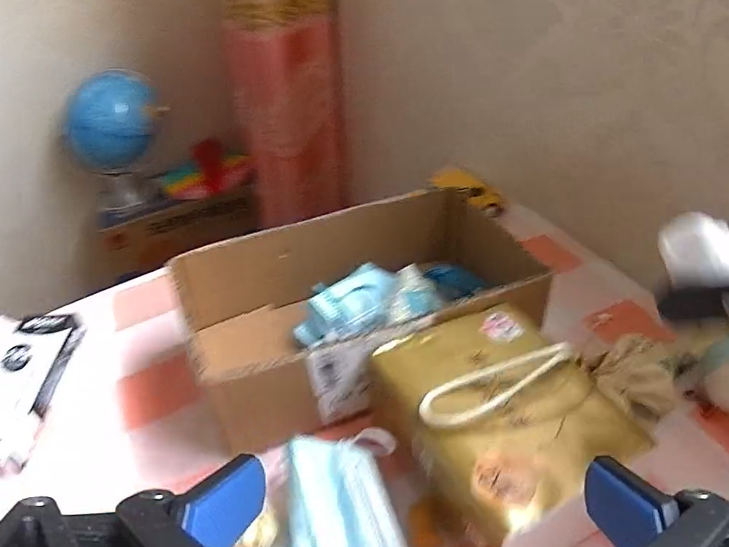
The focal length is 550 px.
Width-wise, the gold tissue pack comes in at 10 centimeters.
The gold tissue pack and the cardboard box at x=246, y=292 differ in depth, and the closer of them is the gold tissue pack.
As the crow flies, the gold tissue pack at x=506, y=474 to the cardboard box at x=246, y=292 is 25 centimeters.
